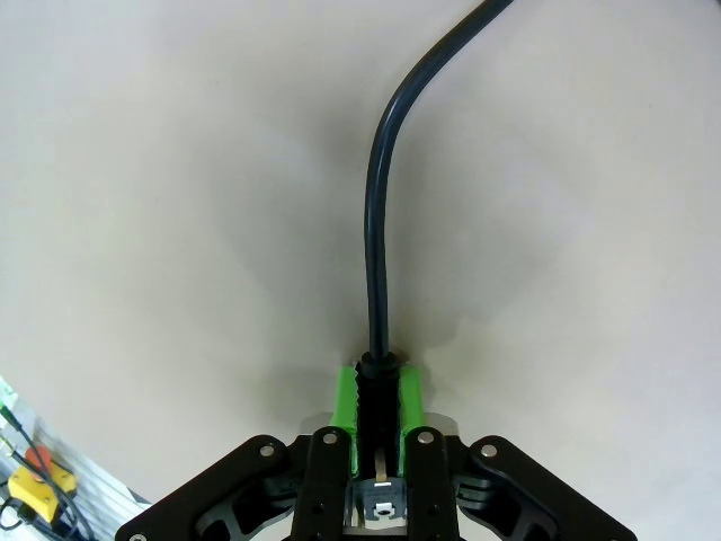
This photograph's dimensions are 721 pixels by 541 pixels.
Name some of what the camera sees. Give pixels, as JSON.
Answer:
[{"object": "cable", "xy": [377, 249]}]

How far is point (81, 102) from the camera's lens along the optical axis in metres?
0.128

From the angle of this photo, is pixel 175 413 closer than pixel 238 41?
No

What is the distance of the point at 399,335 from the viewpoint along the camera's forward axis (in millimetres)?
152

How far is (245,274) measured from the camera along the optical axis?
0.148 m

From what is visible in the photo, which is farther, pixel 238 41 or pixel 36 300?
pixel 36 300

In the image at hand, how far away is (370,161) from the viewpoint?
0.123 metres

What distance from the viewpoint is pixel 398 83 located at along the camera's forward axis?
123 millimetres

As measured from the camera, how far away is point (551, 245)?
0.137 metres

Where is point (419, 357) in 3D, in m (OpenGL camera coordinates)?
(0.023, -0.030, -0.155)

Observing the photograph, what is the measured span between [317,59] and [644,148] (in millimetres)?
123

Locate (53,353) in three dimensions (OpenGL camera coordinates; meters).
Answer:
(-0.162, -0.039, -0.170)

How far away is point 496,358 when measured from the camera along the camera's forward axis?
0.503 feet

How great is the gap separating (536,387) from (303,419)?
0.329 ft

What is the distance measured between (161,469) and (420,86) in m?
0.220

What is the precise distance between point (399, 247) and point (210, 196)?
70 mm

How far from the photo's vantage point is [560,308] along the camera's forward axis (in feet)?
0.474

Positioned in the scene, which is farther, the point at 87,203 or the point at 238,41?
the point at 87,203
